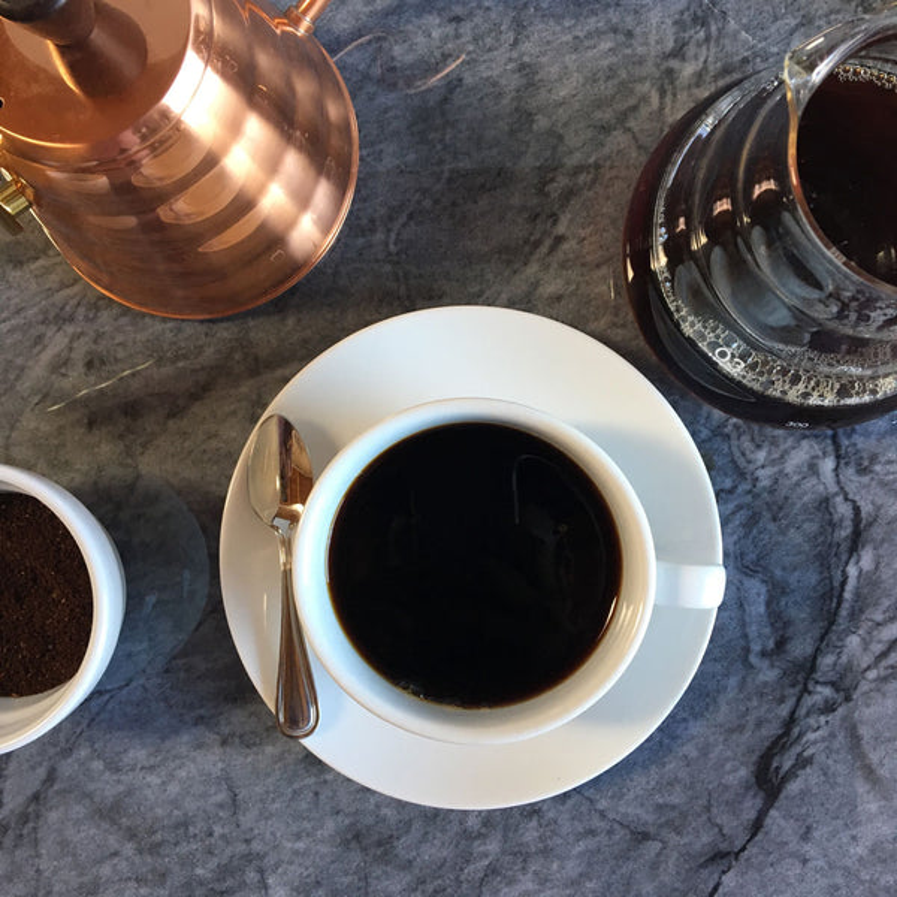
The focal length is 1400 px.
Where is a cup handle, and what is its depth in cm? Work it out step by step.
Position in the image: (689, 585)
Edge pixels: (658, 585), (724, 585)
Apparent span = 724 - 658 = 66 px
Physical span ≈ 1.8 cm
Depth = focal length · physical span / apparent span = 1400 · 1.8 / 66 = 38.2 cm
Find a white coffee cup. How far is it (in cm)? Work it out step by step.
Position in the image: (556, 697)
Edge pixels: (293, 571), (721, 595)
Apparent span = √((721 - 293)² + (595 - 571)²) = 429 px
Physical span ≈ 11.9 cm
Depth = focal length · physical span / apparent span = 1400 · 11.9 / 429 = 38.8 cm
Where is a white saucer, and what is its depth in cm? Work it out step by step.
Position in the image: (535, 383)
Edge pixels: (482, 805), (486, 307)
Apparent span = √((486 - 482)² + (805 - 307)²) = 498 px
Physical span ≈ 15.2 cm
Depth = focal length · physical span / apparent span = 1400 · 15.2 / 498 = 42.7 cm
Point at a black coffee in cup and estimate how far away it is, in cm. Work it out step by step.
Position in the image: (474, 565)
Edge pixels: (331, 541), (618, 586)
Apparent span = √((618 - 331)² + (586 - 541)²) = 291 px
Physical span ≈ 8.6 cm
Depth = focal length · physical span / apparent span = 1400 · 8.6 / 291 = 41.4 cm
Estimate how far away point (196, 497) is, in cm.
46.4
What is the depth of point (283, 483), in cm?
42.4
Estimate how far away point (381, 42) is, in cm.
46.5
